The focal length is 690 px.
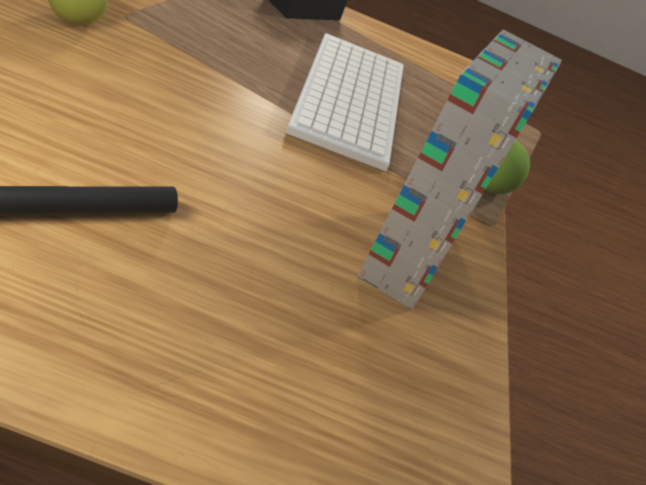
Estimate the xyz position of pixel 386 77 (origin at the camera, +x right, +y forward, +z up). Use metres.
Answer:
(0.092, 1.005, 0.239)

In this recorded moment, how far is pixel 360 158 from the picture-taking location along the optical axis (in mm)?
835

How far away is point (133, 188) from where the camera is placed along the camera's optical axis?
62.8 centimetres

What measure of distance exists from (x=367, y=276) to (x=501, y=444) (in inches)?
7.73

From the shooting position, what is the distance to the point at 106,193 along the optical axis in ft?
2.010

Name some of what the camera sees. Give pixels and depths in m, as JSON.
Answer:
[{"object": "keyboard", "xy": [350, 103], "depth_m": 0.915}, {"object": "box", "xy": [457, 164], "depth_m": 0.578}]

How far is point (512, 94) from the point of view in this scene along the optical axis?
0.545 m

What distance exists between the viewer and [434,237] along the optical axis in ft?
2.039

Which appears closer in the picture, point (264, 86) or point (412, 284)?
point (412, 284)

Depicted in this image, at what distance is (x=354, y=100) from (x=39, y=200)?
462 millimetres

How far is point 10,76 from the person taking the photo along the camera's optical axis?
735mm

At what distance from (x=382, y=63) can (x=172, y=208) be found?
0.511 m

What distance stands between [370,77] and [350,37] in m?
0.151

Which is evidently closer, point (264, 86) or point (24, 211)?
point (24, 211)

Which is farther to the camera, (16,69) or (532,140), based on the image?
(532,140)

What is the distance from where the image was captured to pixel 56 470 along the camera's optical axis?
4.006 feet

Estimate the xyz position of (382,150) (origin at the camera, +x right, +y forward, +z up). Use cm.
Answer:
(7.2, 84.4, 11.1)

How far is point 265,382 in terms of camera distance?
0.548m
